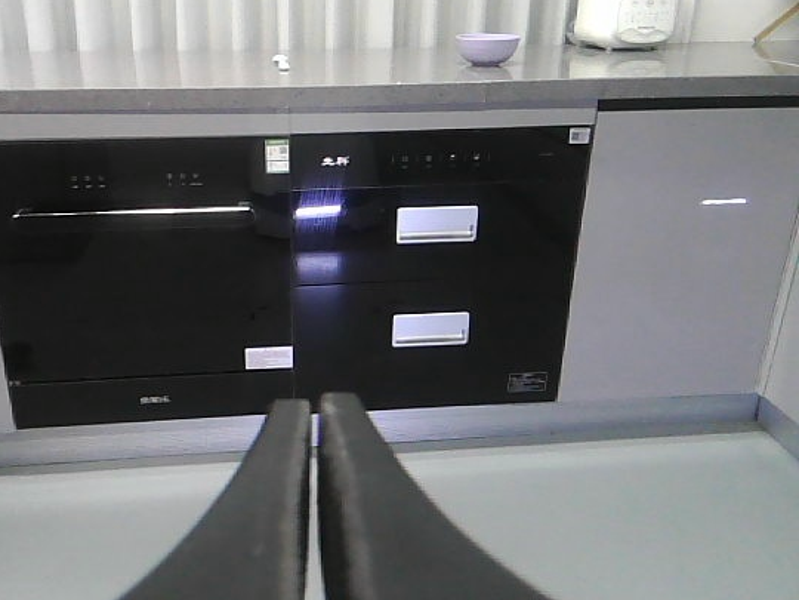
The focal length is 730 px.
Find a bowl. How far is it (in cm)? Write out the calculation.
Location: (481, 48)
Edge pixels: (459, 49), (515, 49)
Apparent size = 515 - 459 = 56 px
True size ≈ 11.4 cm
Distance = focal length * true size / apparent size = 730 * 11.4 / 56 = 148.6 cm
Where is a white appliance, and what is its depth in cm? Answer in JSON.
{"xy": [626, 11], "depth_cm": 175.1}
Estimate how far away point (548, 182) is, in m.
1.461
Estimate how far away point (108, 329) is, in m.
1.491
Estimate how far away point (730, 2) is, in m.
1.958
